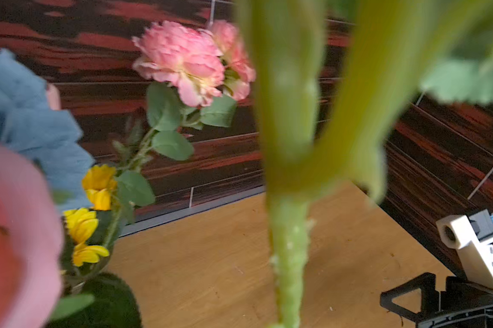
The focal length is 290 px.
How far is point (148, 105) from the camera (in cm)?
26.1
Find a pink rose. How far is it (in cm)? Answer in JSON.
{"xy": [180, 60], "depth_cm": 23.9}
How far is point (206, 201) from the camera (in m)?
0.668
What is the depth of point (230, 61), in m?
0.289
